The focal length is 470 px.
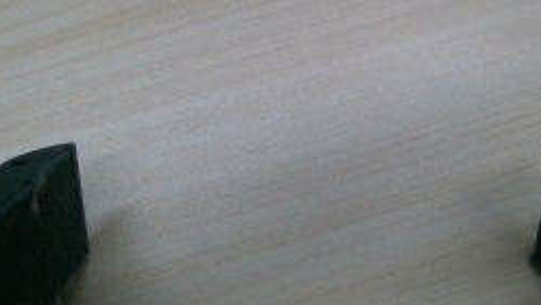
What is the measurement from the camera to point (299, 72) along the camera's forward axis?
0.394 feet

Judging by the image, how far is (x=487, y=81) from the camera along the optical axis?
0.119 m

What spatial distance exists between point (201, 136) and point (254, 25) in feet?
0.116

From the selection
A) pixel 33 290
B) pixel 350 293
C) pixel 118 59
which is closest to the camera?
pixel 33 290

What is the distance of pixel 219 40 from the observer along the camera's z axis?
12.4 cm

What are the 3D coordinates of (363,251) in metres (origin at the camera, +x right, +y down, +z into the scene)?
(0.020, 0.021, 0.102)

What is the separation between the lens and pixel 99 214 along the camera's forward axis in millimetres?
105

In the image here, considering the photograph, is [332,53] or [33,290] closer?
[33,290]

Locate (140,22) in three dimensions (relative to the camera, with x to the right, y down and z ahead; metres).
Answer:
(-0.035, -0.035, 0.126)

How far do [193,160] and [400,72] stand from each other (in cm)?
5.7

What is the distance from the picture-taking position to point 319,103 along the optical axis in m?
0.116

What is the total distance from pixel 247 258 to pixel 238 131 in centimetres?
3.0

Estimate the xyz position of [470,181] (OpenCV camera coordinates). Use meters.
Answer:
(0.046, 0.007, 0.108)

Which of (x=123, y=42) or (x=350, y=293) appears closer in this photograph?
(x=350, y=293)

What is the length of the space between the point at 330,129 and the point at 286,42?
0.091ft

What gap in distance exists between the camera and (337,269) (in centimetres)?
10.0

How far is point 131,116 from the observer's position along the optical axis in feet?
0.376

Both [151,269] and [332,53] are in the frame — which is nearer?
[151,269]

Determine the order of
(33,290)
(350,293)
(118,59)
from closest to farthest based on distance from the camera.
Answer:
1. (33,290)
2. (350,293)
3. (118,59)

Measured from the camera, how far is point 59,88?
118 millimetres

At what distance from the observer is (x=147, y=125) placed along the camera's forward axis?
114mm

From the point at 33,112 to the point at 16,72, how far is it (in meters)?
0.013
